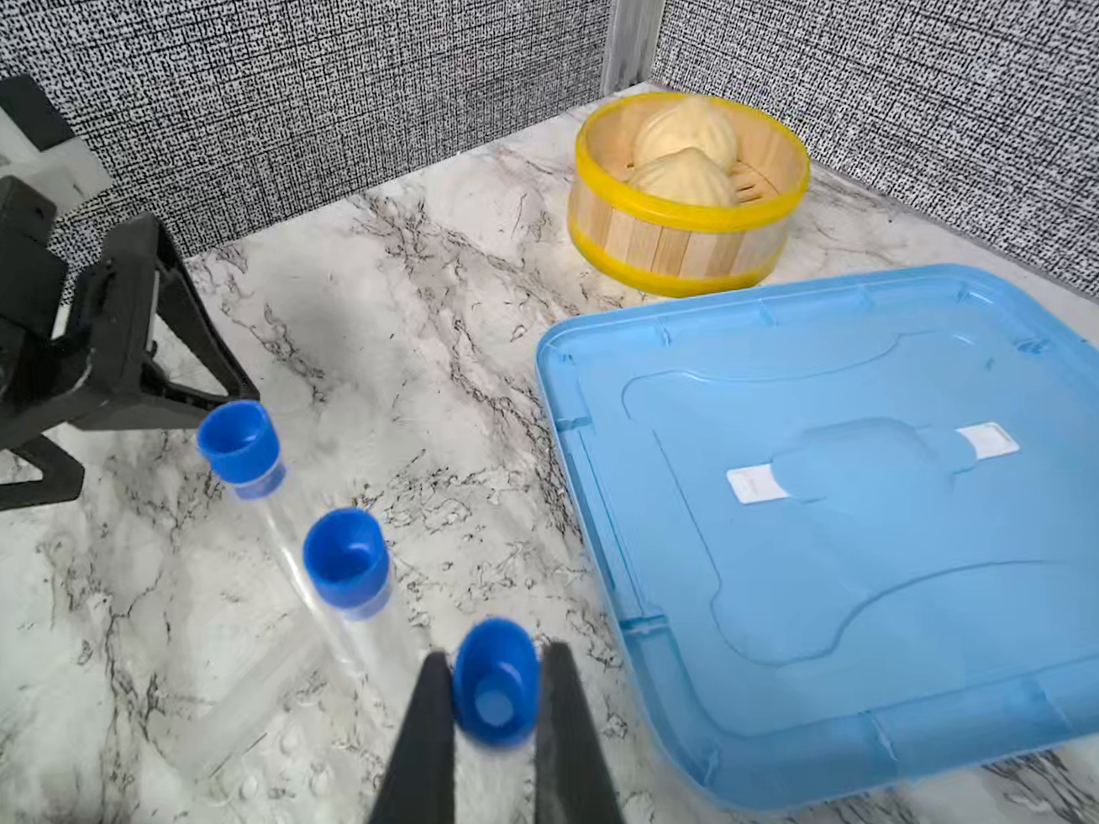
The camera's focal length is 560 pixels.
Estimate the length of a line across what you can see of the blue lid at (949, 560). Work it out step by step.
Physical span ~ 27.2 cm
Edges: (880, 273), (997, 757)
Apparent span = sqrt((997 - 880)**2 + (757 - 273)**2) = 498 px
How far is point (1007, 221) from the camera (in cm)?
45.0
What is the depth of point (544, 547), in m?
0.28
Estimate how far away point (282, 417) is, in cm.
33.5
